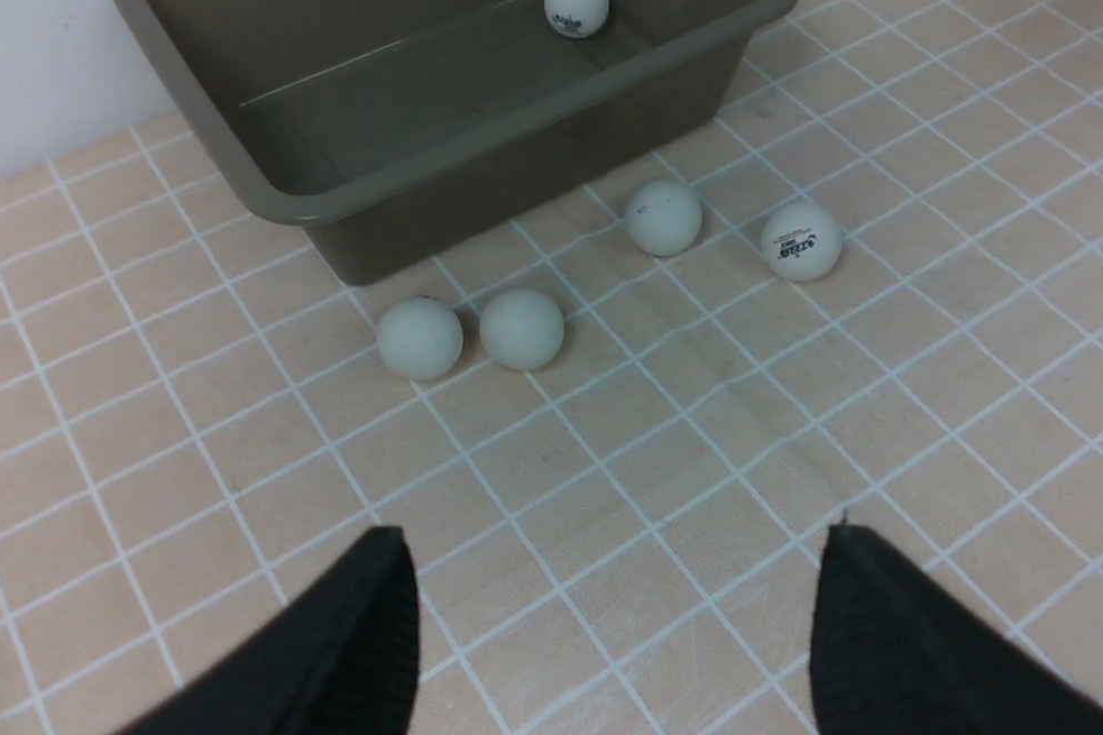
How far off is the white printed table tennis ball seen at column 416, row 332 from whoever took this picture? 45.8 cm
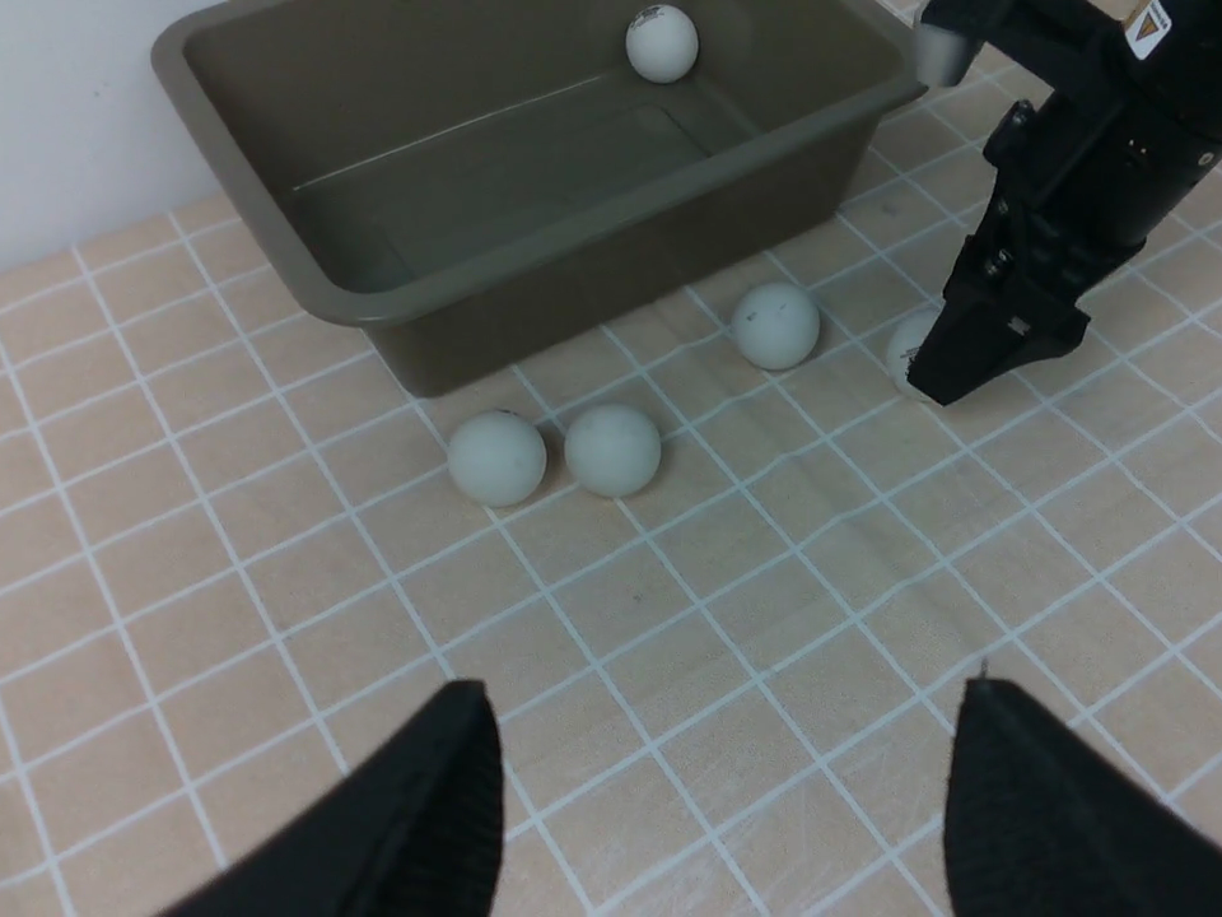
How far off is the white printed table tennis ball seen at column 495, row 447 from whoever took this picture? 45.7 cm
